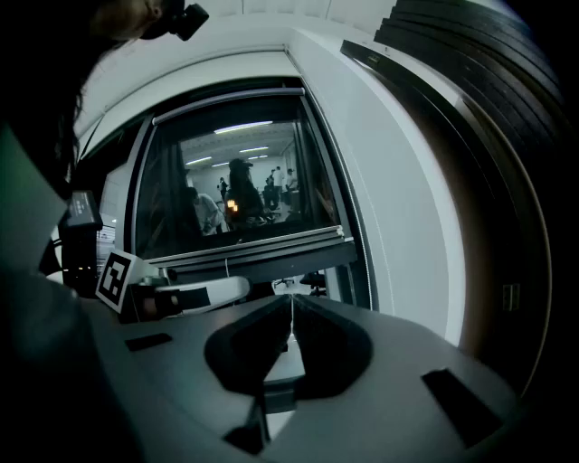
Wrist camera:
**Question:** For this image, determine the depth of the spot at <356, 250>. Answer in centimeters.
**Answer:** Roughly 39.0 centimeters.

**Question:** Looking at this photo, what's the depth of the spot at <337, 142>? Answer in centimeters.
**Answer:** Around 41.8 centimeters.

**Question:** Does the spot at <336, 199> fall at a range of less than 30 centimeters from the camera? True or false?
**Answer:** false

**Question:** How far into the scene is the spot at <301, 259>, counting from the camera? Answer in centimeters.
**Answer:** Close to 39.7 centimeters.

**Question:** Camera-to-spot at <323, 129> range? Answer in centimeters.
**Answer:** Roughly 44.2 centimeters.

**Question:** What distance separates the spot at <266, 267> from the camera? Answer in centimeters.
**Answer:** I'd say 38.6 centimeters.

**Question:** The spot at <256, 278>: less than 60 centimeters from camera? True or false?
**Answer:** true

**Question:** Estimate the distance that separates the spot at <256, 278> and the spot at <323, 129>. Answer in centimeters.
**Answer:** roughly 57.2 centimeters

